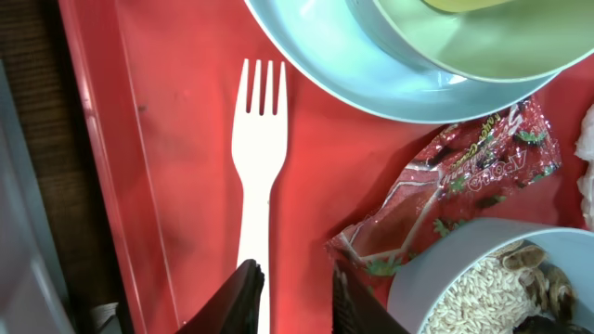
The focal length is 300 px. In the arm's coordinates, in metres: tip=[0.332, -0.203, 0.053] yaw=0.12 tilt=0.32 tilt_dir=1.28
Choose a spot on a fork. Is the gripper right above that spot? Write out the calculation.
Fork: at (263, 167)
Going straight down, the gripper lands at: (279, 215)
Gap right in the picture ≈ -0.008 m
Gap up in the picture ≈ 0.025 m
Picture right, in the arm's axes = (cos(yaw), sin(yaw)) = (cos(0.12), sin(0.12)) = (0.993, 0.120)
Picture up, in the arm's axes = (-sin(yaw), cos(yaw)) = (-0.120, 0.993)
Move = gap right * picture right + gap up * picture up = -0.008 * (0.993, 0.120) + 0.025 * (-0.120, 0.993) = (-0.011, 0.024) m
Target = tip + move = (0.332, -0.203) + (-0.011, 0.024) = (0.321, -0.179) m
Distance to move = sqrt((-0.011)^2 + 0.024^2) = 0.026 m
Lined up (within 0.02 m)? 0.026 >= 0.02, so no
